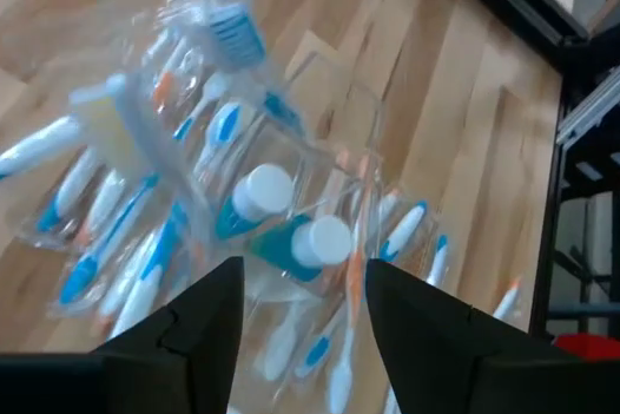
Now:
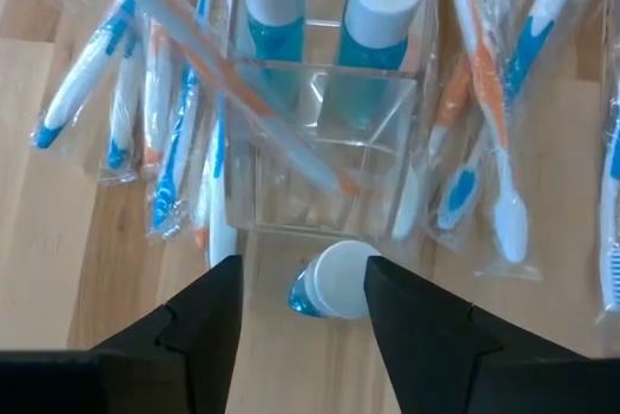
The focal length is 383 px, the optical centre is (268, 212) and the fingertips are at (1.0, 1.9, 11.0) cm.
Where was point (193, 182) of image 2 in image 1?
[113, 275]
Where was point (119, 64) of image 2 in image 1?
[86, 147]
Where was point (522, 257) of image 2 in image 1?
out of view
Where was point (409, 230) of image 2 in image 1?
[278, 374]
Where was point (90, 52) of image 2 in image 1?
[63, 124]
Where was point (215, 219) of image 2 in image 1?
[126, 315]
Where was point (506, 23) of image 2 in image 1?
[375, 237]
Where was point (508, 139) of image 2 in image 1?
[356, 322]
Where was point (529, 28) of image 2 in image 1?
[386, 248]
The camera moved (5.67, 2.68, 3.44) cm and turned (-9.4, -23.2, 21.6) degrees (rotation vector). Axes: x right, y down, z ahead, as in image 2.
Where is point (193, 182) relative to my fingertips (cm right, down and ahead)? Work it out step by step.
Match in image 1: (113, 275)
Lens distortion: small
With the camera's turn undone = (113, 275) rotated by (9.4, 23.2, -21.6) degrees = (293, 231)
Parallax in x = 293 − 193 = 100 px
Pixels from centre = 293 − 268 = 25 px
Depth = (focal length × move right − pixels from centre × move ahead) ÷ parallax = (383 × 5.67 − 25 × 3.44) ÷ 100 = (2171.61 − 86) ÷ 100 = 2085.61 ÷ 100 = 20.9 cm
Right of the camera = (x − centre x) × depth ÷ focal length = (193 − 268) × 20.9 ÷ 383 = -4.1 cm
Down from the camera = (y − centre y) × depth ÷ focal length = (182 − 212) × 20.9 ÷ 383 = -1.6 cm
Offset = (right, down, depth) − fingertips = (-4.1, -1.6, 20.9) − (1.0, 1.9, 11.0) = (-5.1, -3.5, 9.9) cm
Between the fingers? no
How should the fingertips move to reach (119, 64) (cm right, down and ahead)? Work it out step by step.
Match in image 1: (86, 147)
Lens distortion: small
With the camera's turn undone = (86, 147) rotated by (9.4, 23.2, -21.6) degrees = (227, 131)
Parallax in x = 227 − 119 = 108 px
Pixels from centre = 227 − 268 = -41 px
Depth = (focal length × move right − pixels from centre × move ahead) ÷ parallax = (383 × 5.67 − (-41) × 3.44) ÷ 108 = (2171.61 − (-141.04)) ÷ 108 = 2312.65 ÷ 108 = 21.4 cm
Right of the camera ≈ -8.4 cm
Down from the camera ≈ -8.4 cm
Offset = (right, down, depth) − fingertips = (-8.4, -8.4, 21.4) − (1.0, 1.9, 11.0) = (-9.4, -10.3, 10.4) cm
Between the fingers? no
